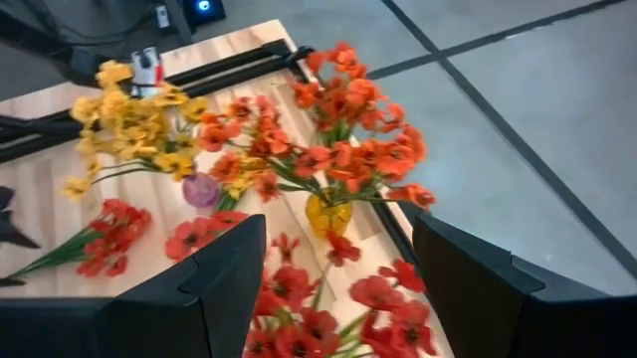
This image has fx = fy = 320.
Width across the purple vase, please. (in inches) 2.4
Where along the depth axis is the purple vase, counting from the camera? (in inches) 21.1
